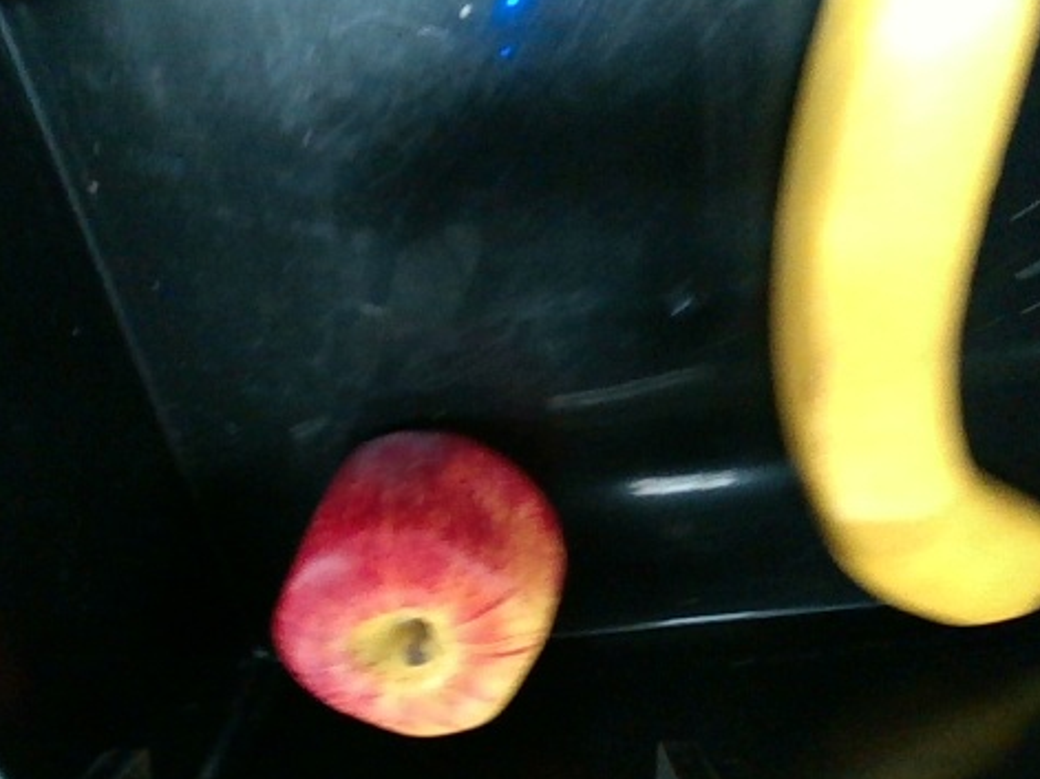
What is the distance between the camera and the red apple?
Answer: 0.189 meters.
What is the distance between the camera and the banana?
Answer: 0.175 meters.
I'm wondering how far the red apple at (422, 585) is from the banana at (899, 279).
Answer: 0.119 meters.
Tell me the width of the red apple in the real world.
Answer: 0.061 meters.
